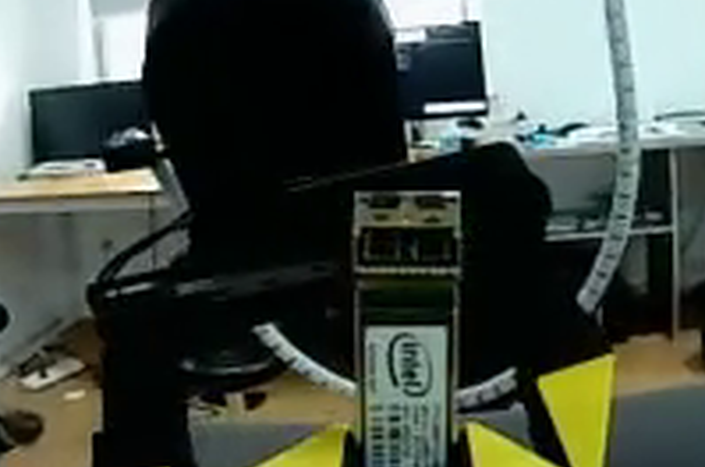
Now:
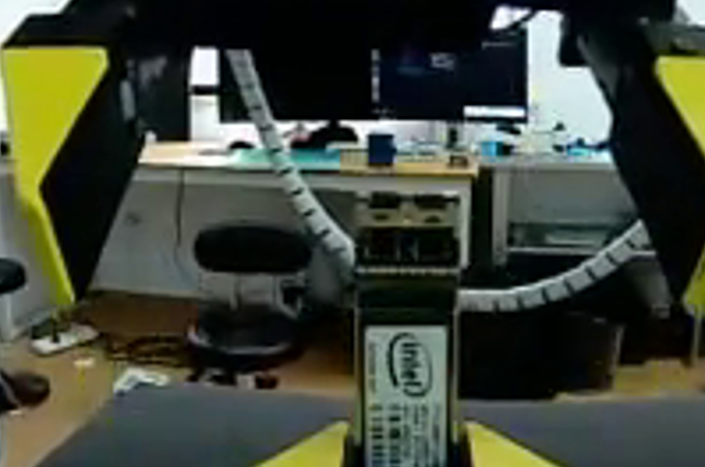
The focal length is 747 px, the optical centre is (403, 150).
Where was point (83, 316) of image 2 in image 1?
[67, 349]
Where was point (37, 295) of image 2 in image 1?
[20, 333]
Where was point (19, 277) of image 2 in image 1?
[1, 318]
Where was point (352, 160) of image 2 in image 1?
hidden
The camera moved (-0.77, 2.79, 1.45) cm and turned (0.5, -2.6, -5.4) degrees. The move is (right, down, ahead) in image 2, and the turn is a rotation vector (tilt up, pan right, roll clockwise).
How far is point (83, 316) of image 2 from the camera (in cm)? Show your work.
Same point in image 1: (67, 349)
Lens distortion: too large to triangulate
Depth ≈ 285.8 cm
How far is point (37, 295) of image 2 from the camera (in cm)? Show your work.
Same point in image 1: (20, 333)
Lens distortion: too large to triangulate
Depth ≈ 278.2 cm
